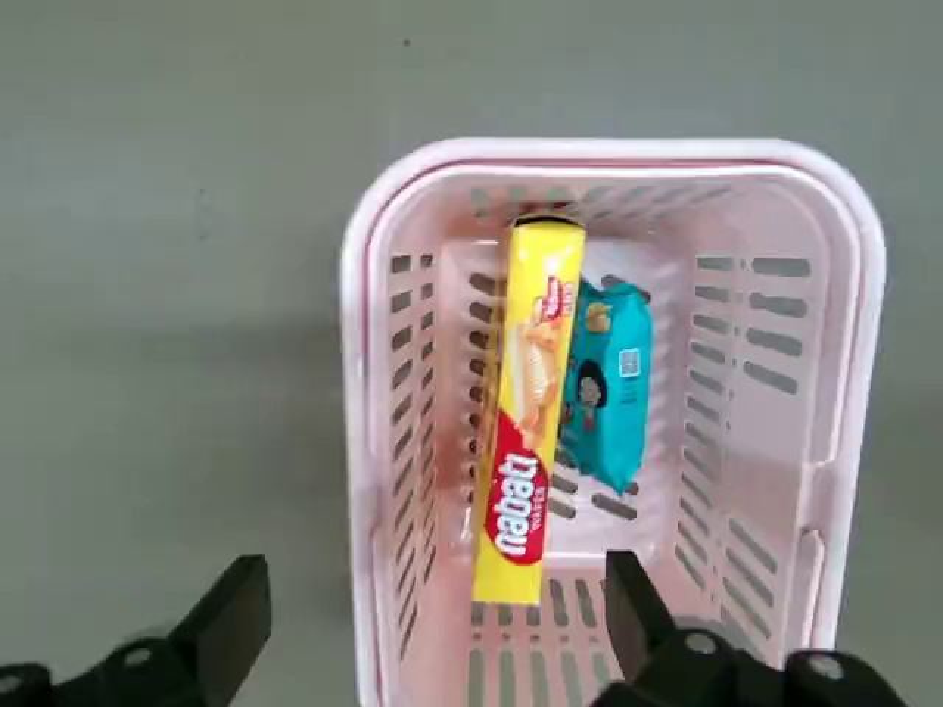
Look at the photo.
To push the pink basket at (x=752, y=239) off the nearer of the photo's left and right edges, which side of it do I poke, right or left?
left
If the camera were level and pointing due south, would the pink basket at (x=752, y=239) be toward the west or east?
west
